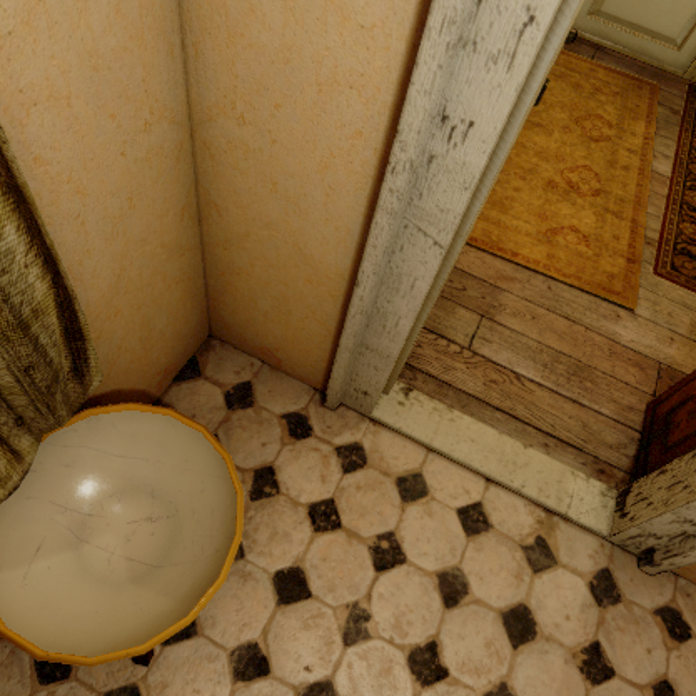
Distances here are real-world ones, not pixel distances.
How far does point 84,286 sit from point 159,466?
0.61m

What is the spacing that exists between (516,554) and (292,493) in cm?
93

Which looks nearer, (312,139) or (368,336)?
(312,139)

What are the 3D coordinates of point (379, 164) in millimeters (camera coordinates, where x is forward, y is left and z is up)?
(1377, -81, 471)

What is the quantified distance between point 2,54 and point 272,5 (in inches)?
22.3

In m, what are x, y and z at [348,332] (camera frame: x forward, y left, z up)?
(1.88, 0.00, 0.05)

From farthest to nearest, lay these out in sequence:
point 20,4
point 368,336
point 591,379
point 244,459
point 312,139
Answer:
point 591,379
point 244,459
point 368,336
point 312,139
point 20,4

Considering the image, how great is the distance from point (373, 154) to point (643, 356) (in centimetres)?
215

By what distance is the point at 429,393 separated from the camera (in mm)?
2489

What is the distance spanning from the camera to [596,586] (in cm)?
213

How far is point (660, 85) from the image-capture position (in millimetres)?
4459

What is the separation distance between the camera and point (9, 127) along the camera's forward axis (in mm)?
1017

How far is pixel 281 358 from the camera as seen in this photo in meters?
2.34

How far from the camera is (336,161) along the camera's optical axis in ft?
4.69

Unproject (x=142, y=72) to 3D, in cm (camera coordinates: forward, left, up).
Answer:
(128, 50, 66)

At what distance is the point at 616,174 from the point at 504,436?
2302 mm

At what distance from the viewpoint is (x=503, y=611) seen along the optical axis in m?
2.02

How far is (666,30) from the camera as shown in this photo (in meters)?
4.45

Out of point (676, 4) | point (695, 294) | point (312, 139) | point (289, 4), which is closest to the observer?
point (289, 4)

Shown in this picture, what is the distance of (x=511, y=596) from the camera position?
80.9 inches

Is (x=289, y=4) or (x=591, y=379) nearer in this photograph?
(x=289, y=4)

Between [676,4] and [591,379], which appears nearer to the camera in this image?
[591,379]

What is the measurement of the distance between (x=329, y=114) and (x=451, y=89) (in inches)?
12.9
